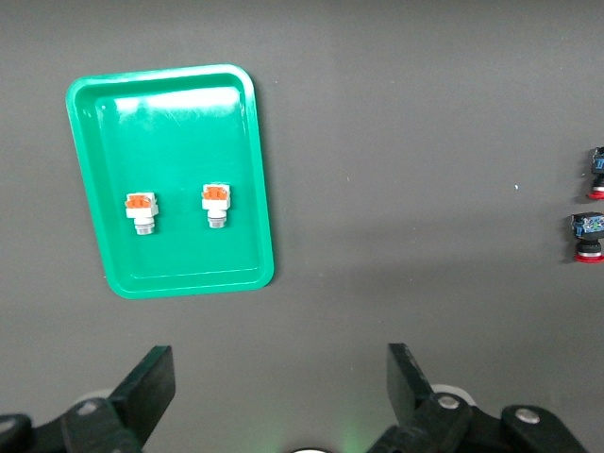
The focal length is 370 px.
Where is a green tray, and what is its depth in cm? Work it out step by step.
Pixel: (166, 132)
Edge pixels: (157, 69), (182, 294)
Apparent span = √((182 − 157)² + (294 − 69)²) = 226 px
Actual span ≈ 33.4 cm
Depth = focal length × actual span / apparent span = 370 × 33.4 / 226 = 54.7 cm
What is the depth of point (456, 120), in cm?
54.0
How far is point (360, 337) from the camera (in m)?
0.628
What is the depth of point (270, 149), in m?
0.551
